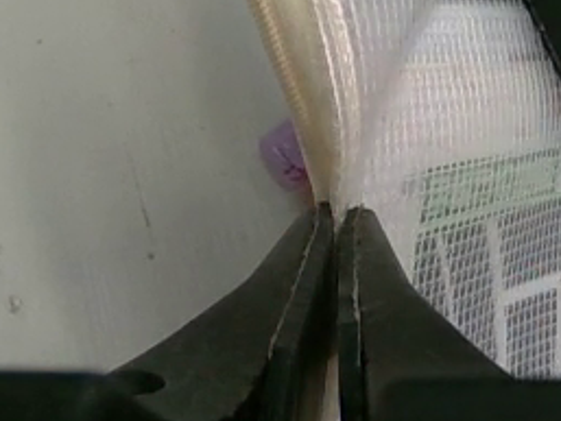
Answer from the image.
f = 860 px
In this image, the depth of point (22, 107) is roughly 319 millimetres.
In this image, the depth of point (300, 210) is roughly 338 millimetres.
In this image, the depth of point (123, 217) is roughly 321 millimetres.
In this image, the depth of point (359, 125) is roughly 148 millimetres.
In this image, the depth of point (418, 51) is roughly 168 millimetres.
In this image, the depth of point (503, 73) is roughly 191 millimetres.
